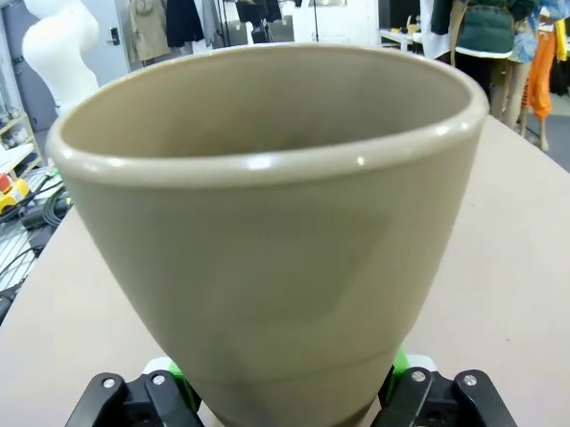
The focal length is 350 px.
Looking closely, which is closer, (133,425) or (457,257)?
(133,425)

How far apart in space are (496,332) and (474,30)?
1.704m

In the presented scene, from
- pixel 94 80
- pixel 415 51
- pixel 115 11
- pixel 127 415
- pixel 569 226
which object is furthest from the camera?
pixel 115 11

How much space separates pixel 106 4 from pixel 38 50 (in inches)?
124.28

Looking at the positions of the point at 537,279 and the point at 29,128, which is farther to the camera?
the point at 29,128

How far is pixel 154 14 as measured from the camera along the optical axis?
10.184 feet

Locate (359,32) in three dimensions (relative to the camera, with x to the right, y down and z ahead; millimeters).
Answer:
(826, -2033, 3465)

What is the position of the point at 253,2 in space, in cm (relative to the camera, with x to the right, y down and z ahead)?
(-6.0, -40.6, 58.1)

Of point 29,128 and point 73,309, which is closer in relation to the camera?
point 73,309

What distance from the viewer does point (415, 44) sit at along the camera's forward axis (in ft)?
7.827

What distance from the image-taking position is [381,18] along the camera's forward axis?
338.0cm

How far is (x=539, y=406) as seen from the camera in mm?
132

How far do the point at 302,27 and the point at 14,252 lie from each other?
3649 millimetres

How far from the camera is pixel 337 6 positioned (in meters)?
3.303

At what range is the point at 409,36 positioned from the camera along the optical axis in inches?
94.60

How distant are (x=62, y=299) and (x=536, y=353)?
0.342 m

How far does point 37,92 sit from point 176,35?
1.913 m

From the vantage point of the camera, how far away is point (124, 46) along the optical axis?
119.49 inches

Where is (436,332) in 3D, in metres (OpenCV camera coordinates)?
(0.091, 0.072, 0.188)

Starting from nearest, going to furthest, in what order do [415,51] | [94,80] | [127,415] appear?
[127,415] → [94,80] → [415,51]

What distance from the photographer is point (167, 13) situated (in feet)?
10.322

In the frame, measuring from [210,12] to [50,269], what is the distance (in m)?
3.775

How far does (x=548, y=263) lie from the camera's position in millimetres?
216
